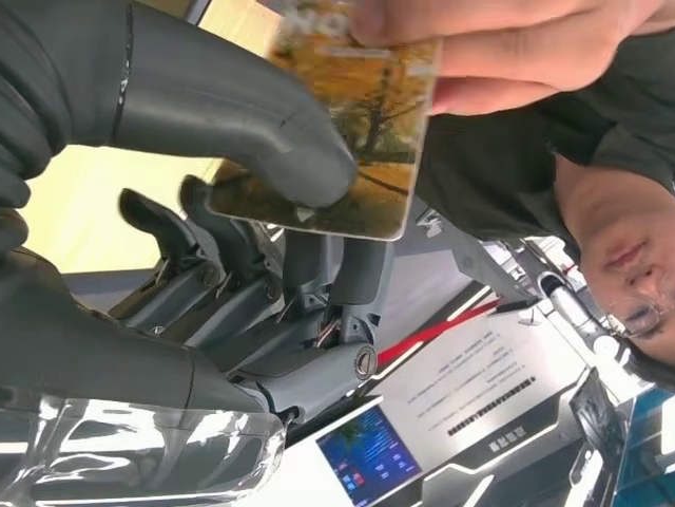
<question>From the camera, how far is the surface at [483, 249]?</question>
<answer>about 2104 mm</answer>
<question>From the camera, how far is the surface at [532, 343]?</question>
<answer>about 2968 mm</answer>
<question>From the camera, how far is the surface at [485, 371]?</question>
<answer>about 3037 mm</answer>
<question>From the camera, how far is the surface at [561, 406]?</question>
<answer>about 2846 mm</answer>
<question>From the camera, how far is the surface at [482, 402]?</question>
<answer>about 3014 mm</answer>
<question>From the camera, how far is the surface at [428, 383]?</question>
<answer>about 3145 mm</answer>
